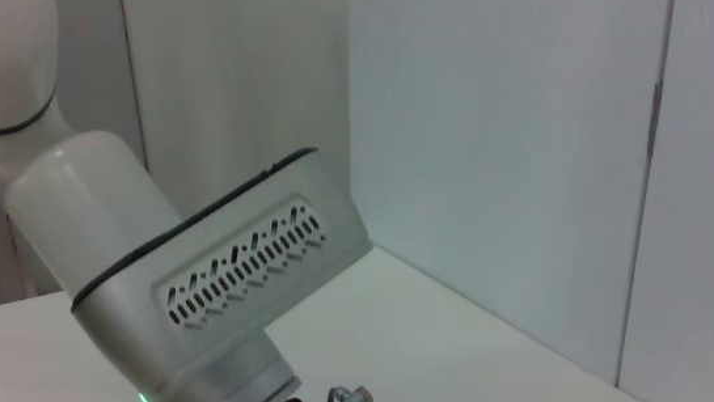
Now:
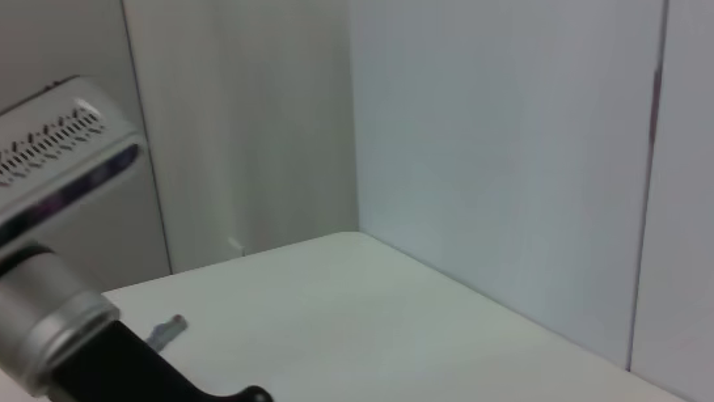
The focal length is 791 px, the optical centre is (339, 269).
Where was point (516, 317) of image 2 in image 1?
[506, 327]
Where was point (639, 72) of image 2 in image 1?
[639, 84]
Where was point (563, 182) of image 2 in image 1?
[558, 193]
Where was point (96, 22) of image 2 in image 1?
[93, 9]
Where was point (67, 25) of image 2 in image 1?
[63, 11]
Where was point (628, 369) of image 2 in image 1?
[617, 386]
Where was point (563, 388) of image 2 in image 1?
out of view
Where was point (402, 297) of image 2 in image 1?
[392, 302]
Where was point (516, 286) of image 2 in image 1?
[507, 295]
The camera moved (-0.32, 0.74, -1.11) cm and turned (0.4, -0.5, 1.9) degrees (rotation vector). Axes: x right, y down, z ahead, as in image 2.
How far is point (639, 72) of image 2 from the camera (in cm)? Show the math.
In image 1: (639, 84)
Lens distortion: small
Corrected for the turn = (639, 84) rotated by (-0.4, 0.5, -1.9) degrees = (640, 79)
Shift in y = 79 - 72 = 7 px, too small to triangulate
Estimated depth ≈ 52.1 cm
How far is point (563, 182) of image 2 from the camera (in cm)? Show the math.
In image 1: (558, 193)
Lens distortion: small
Corrected for the turn = (558, 193) rotated by (-0.4, 0.5, -1.9) degrees = (563, 191)
Shift in y = 191 - 182 = 9 px, too small to triangulate
Estimated depth ≈ 60.4 cm
